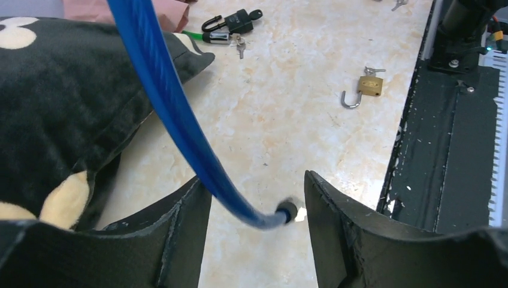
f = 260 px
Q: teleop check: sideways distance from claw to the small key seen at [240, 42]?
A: left by 3.7 cm
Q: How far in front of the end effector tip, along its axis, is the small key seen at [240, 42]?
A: 41.9 cm
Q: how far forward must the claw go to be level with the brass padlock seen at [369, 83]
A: 26.9 cm
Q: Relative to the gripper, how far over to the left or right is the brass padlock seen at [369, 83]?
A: right by 18.3 cm
